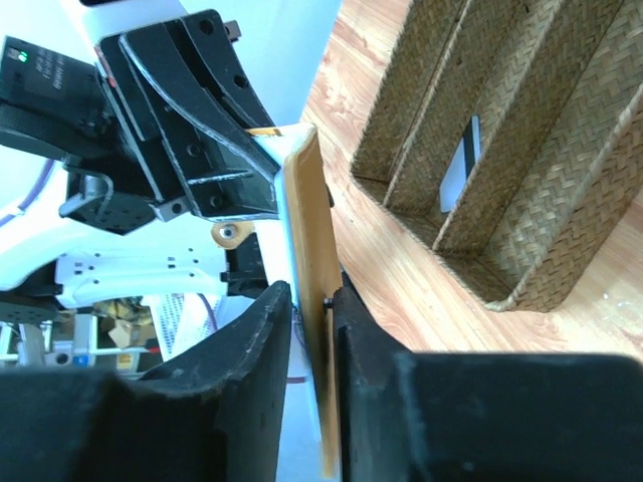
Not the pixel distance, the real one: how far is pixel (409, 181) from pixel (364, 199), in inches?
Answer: It's about 5.7 in.
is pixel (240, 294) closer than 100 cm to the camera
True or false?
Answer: true
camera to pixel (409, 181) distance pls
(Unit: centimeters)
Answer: Roughly 42.8 cm.
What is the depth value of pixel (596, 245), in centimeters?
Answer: Its depth is about 29.9 cm.
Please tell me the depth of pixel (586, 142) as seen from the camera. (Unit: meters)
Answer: 0.318 m, roughly.
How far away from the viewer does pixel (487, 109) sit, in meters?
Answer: Close to 0.397 m.
